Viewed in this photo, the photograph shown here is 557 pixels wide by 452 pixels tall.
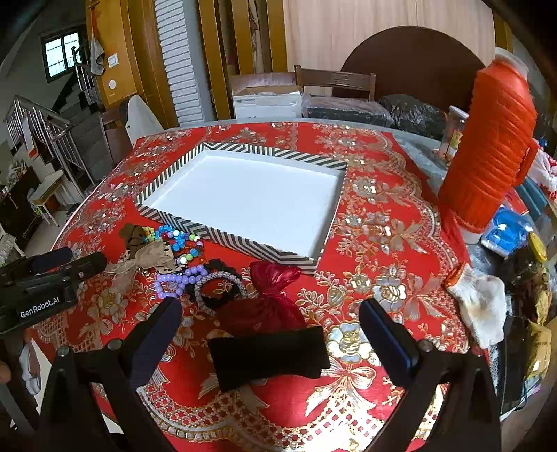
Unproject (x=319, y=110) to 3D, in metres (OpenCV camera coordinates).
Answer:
(0.172, -0.439, 0.624)

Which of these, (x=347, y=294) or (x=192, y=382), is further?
(x=347, y=294)

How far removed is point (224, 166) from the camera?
0.423m

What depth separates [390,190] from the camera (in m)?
0.348

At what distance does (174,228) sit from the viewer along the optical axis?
31.0 cm

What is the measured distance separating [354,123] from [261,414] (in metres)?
0.754

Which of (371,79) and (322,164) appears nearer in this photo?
(322,164)

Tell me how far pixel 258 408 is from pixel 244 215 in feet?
0.849

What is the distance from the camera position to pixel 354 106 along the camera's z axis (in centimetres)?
63.4

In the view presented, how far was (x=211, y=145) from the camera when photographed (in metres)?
0.442

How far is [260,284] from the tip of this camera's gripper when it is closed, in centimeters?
10.7

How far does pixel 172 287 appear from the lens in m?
0.250

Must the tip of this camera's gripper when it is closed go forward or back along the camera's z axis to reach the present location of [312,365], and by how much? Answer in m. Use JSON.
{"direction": "forward", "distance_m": 0.034}

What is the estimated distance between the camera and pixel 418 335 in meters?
0.181

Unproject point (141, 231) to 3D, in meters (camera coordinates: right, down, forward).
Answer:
(-0.185, -0.010, 0.272)

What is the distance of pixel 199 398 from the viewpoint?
161mm

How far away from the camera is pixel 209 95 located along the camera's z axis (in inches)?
42.98

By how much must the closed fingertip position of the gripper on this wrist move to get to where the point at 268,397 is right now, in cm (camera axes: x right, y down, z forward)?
(-0.1, 11.7, 3.4)

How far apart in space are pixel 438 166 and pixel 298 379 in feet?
1.972

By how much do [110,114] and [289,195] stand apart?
1.387 metres

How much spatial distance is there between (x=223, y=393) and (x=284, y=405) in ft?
0.201

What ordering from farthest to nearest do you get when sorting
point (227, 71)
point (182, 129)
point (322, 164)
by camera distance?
1. point (227, 71)
2. point (182, 129)
3. point (322, 164)

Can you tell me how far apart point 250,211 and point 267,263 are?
0.108 meters

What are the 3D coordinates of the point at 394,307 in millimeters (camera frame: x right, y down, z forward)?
(148, 82, 210)

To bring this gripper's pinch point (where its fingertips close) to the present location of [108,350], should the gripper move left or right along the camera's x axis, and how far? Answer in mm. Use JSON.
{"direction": "left", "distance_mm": 64}

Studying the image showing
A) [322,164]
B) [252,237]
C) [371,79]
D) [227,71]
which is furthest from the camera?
[227,71]
